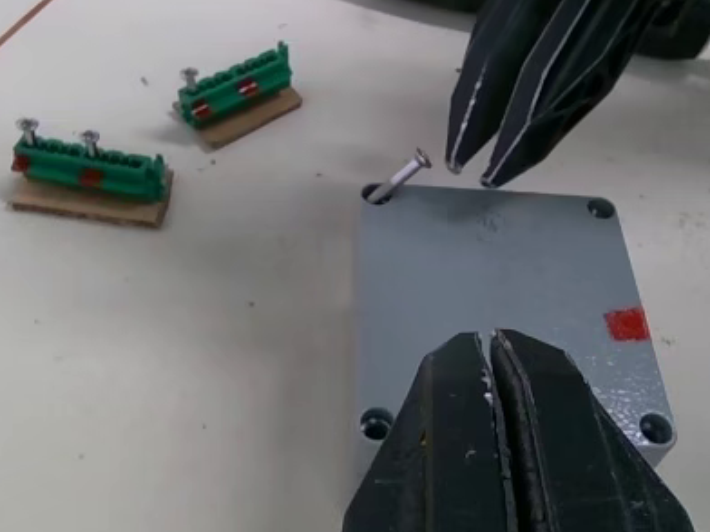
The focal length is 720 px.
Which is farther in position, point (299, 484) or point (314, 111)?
point (314, 111)

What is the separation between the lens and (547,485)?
6.2 cm

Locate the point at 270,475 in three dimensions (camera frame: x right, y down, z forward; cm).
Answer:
(-2.4, 5.9, 20.2)

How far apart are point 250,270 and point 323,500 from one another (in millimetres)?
84

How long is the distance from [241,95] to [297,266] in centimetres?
7.7

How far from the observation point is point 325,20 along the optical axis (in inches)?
13.52

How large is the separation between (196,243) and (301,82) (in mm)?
99

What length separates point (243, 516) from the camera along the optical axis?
19.4cm

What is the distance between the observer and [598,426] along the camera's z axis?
0.068 metres

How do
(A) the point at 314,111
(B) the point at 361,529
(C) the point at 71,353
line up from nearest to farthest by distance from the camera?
(B) the point at 361,529 < (C) the point at 71,353 < (A) the point at 314,111

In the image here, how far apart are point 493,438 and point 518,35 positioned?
0.457ft

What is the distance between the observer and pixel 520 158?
0.185 meters

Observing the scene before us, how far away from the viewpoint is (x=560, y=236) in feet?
0.602

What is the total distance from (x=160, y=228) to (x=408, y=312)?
12.1 centimetres

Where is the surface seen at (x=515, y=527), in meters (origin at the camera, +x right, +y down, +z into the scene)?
(0.014, 0.023, 0.061)

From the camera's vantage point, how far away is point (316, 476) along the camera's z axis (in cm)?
20.2

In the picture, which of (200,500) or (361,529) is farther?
(200,500)

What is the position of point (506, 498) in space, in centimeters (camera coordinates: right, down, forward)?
(1.4, 2.1, 6.3)

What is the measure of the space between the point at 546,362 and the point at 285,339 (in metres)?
0.158

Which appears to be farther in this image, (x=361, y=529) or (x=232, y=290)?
(x=232, y=290)

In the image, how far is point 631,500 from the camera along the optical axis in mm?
62

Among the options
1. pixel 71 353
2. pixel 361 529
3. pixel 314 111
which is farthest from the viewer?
pixel 314 111

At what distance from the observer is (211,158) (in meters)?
0.278
